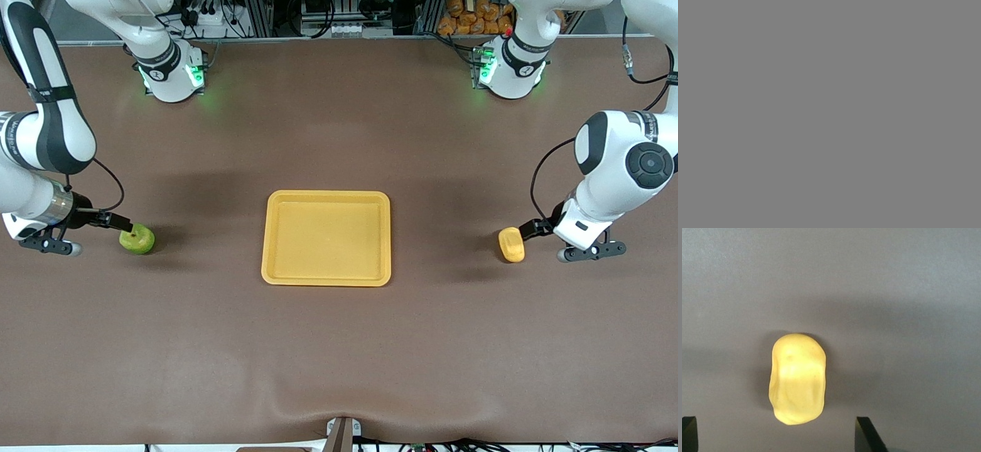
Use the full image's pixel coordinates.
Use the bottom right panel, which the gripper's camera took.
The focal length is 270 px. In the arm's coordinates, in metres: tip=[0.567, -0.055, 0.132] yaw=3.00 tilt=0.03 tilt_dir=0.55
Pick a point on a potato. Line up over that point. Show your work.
Potato: at (797, 379)
Going straight down, the gripper lands at: (784, 393)
Offset right in the picture ≈ 0.013 m
Offset up in the picture ≈ 0.013 m
Picture right, in the arm's axes = (cos(yaw), sin(yaw)) = (cos(3.00), sin(3.00)) = (-0.990, 0.141)
Picture up, in the arm's axes = (-sin(yaw), cos(yaw)) = (-0.141, -0.990)
Move = offset right × picture right + offset up × picture up = 0.013 × (-0.990, 0.141) + 0.013 × (-0.141, -0.990) = (-0.015, -0.011) m
Target = tip + move = (0.567, -0.055) + (-0.015, -0.011) = (0.552, -0.066) m
Distance to move = √((-0.015)² + (-0.011)²) = 0.019 m
Lined up already (within 0.02 m)? 0.019 < 0.02, so yes
